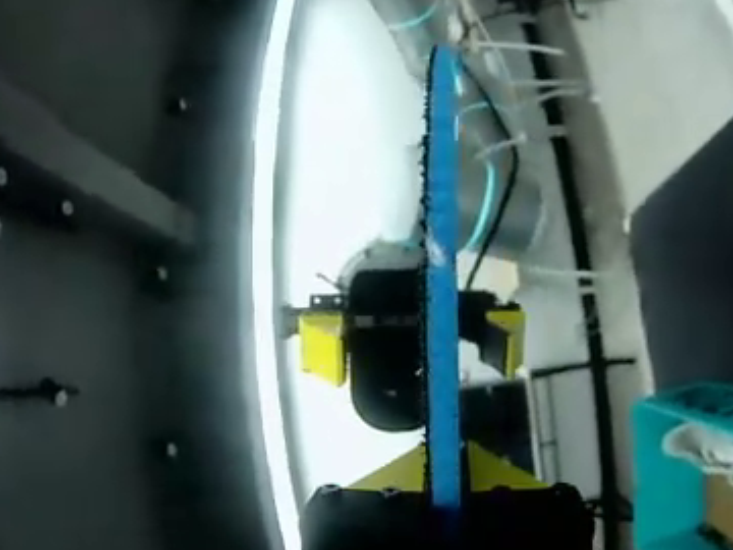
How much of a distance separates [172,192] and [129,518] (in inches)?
96.56

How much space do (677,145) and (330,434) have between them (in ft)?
9.759

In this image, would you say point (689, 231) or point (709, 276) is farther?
point (689, 231)

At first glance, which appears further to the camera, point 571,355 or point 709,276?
point 571,355

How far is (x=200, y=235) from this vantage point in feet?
10.545

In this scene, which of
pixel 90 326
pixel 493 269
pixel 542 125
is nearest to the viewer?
pixel 90 326

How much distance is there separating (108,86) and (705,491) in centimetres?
356.1

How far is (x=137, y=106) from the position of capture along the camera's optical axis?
281.7 cm

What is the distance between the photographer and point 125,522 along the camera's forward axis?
2.064 meters

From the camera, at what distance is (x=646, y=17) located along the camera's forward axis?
157.8 centimetres

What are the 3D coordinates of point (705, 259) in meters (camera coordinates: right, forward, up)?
(0.535, 0.531, 0.028)

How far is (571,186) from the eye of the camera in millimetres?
3171

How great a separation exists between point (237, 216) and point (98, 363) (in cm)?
153.5

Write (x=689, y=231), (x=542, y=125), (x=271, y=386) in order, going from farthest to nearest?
(x=542, y=125)
(x=271, y=386)
(x=689, y=231)

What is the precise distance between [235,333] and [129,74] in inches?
84.39

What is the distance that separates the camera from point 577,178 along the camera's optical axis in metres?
3.090

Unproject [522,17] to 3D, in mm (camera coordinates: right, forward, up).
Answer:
(1449, 3596, 2652)

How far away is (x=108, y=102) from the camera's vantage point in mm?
2463

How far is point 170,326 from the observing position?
121.95 inches

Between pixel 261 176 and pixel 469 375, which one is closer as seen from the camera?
pixel 469 375

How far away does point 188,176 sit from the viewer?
3380 millimetres

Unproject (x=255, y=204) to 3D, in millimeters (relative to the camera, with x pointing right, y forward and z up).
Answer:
(-844, 3135, 519)

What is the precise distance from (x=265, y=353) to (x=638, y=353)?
95.90 inches
